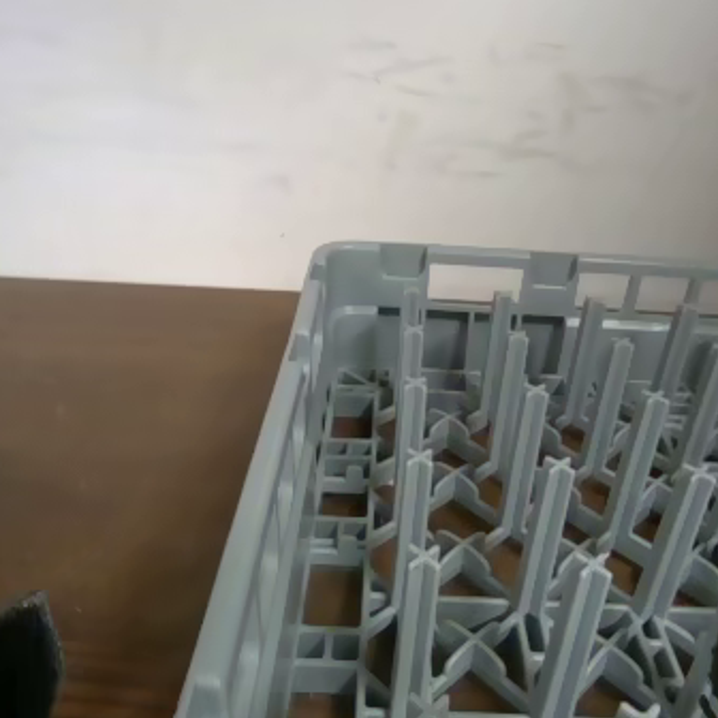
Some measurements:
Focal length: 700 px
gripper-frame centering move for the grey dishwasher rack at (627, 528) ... 0.117 m to the right, 0.139 m down
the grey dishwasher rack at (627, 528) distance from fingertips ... 0.275 m
